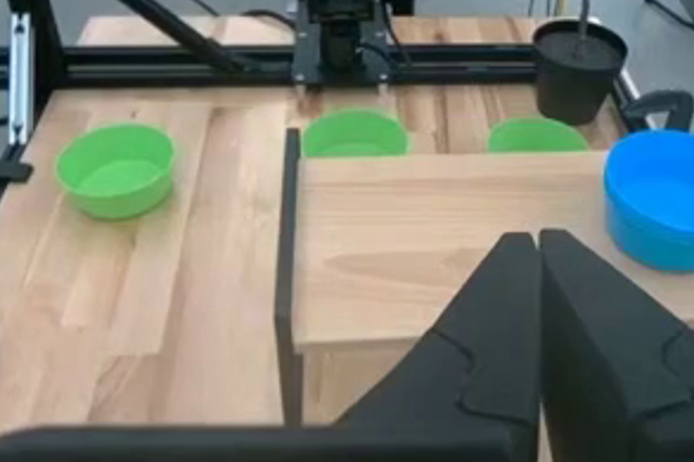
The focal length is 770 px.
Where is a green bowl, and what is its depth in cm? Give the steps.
Pixel: (117, 162)
Endpoints: (58, 171), (171, 171)
Size in pixels = 171 − 58 = 113 px
Real size ≈ 11.1 cm
Depth = focal length × real size ÷ size in pixels = 770 × 11.1 ÷ 113 = 75.6 cm
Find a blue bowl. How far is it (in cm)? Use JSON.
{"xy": [678, 185], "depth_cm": 64.6}
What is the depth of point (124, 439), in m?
0.04
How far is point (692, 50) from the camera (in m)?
2.79
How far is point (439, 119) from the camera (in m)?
0.97
